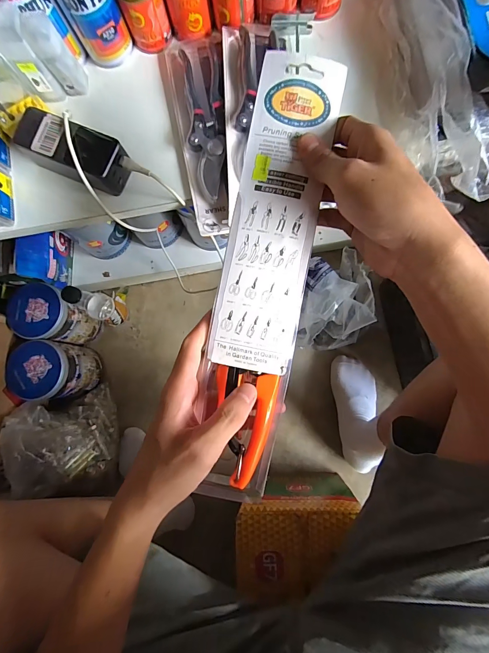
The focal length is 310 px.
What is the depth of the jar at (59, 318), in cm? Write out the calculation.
Opposite edges: (4, 315), (102, 324)
Actual size ≈ 21.3 cm
Apparent size = √((102 - 4)² + (324 - 315)²) = 98 px
Depth = focal length × actual size / apparent size = 310 × 21.3 / 98 = 67.4 cm
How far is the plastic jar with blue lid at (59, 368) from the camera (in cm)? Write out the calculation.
Opposite edges: (4, 373), (102, 367)
Actual size ≈ 20.8 cm
Apparent size = √((102 - 4)² + (373 - 367)²) = 98 px
Depth = focal length × actual size / apparent size = 310 × 20.8 / 98 = 65.8 cm
